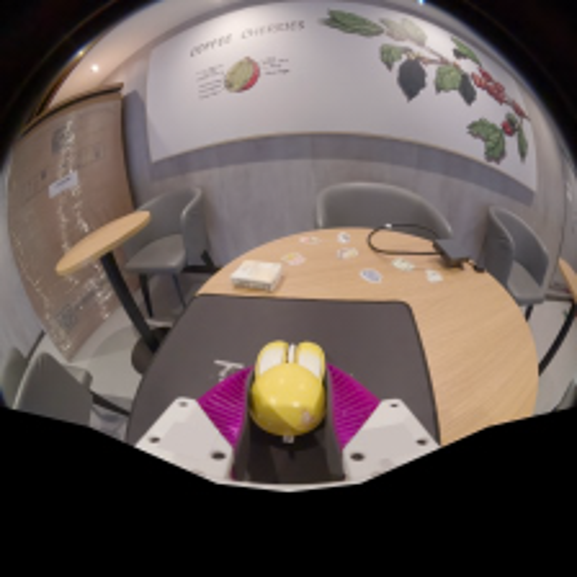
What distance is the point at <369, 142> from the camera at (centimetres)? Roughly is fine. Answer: around 101 cm
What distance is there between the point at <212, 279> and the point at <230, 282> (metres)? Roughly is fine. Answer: around 0.03 m
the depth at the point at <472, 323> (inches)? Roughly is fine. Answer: around 9 in
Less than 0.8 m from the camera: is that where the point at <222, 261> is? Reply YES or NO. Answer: NO
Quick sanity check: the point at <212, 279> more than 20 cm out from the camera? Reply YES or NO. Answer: YES
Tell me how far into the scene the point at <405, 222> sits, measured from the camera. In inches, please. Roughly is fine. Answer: around 39 in
